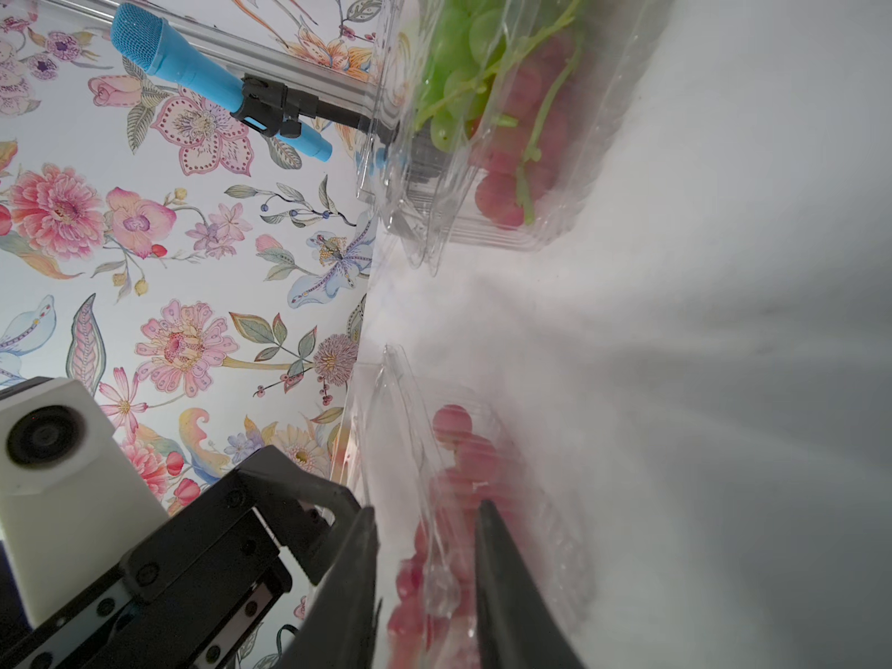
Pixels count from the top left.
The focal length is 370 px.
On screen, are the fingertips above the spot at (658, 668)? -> Yes.
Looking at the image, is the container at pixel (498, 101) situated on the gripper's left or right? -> Confirmed: right.
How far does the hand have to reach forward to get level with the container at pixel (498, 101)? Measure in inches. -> 3.1 inches along the approach axis.
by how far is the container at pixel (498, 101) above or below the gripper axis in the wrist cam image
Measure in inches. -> It's 3.7 inches up.
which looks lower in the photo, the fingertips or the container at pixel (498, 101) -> The fingertips are lower in the photo.
